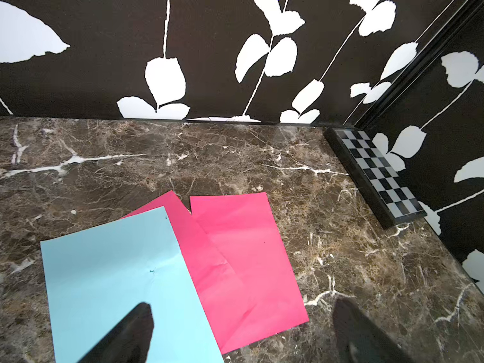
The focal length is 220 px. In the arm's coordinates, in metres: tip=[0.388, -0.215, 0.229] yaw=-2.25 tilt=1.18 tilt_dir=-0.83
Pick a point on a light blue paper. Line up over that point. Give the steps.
Light blue paper: at (114, 266)
Where the gripper would land: (179, 350)
Gap right in the image: about -0.095 m
Gap up in the image: about 0.080 m
Image right, in the arm's axes = (cos(yaw), sin(yaw)) = (cos(-2.25), sin(-2.25)) = (-0.628, -0.778)
Image up, in the arm's axes = (-sin(yaw), cos(yaw)) = (0.778, -0.628)
Move = gap right * image right + gap up * image up = -0.095 * (-0.628, -0.778) + 0.080 * (0.778, -0.628) = (0.122, 0.024) m
Target = tip + move = (0.388, -0.215) + (0.122, 0.024) = (0.510, -0.191) m
Length of the move = sqrt(0.122^2 + 0.024^2) = 0.124 m
Lined up already (within 0.02 m)? 0.124 >= 0.02, so no
